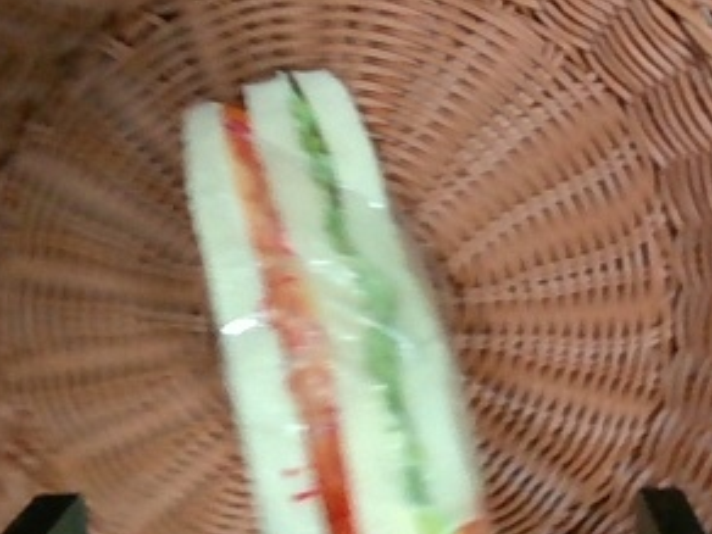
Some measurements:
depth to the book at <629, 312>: not in frame
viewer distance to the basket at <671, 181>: 10.9 inches
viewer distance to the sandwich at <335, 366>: 8.6 inches
